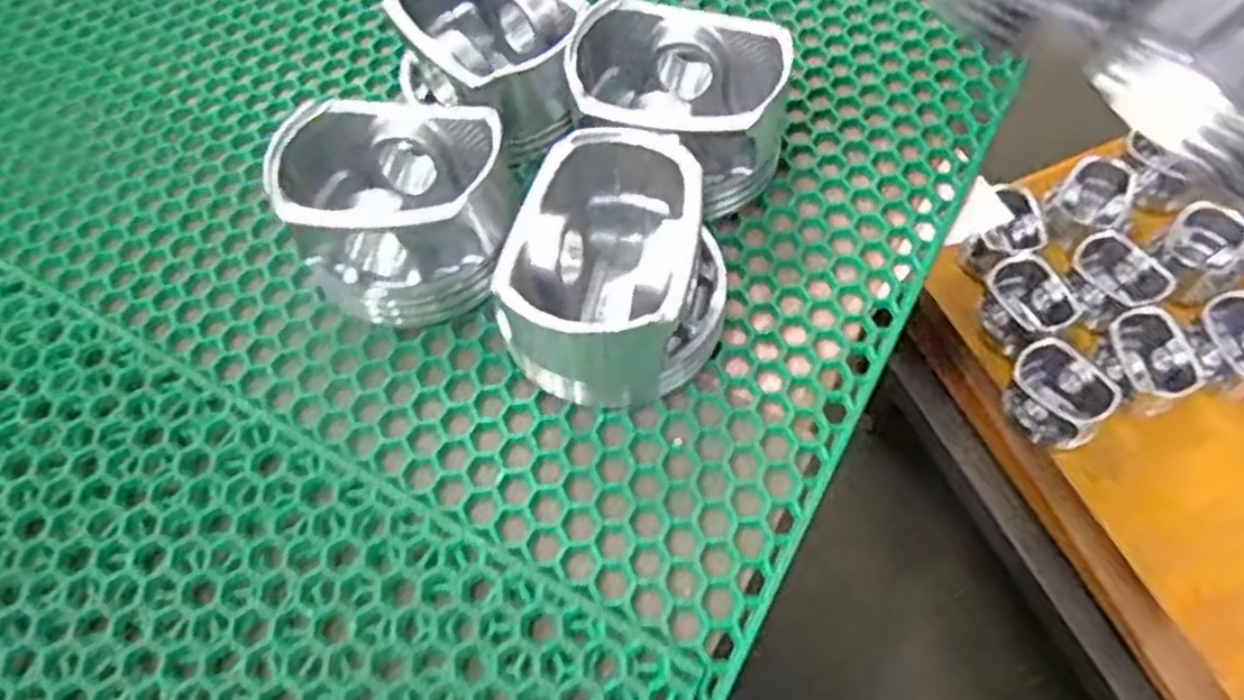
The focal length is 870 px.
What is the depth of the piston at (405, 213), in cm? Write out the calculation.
Opposite edges: (264, 189), (518, 189)
Actual span ~ 8.8 cm
Span in pixels = 518 - 264 = 254 px
Depth = focal length * actual span / span in pixels = 870 * 8.8 / 254 = 30.1 cm
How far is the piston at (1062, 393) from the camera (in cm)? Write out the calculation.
Opposite edges: (1015, 360), (1096, 431)
Actual span ~ 8.6 cm
Span in pixels = sqrt((1096 - 1015)**2 + (431 - 360)**2) = 108 px
Depth = focal length * actual span / span in pixels = 870 * 8.6 / 108 = 69.3 cm
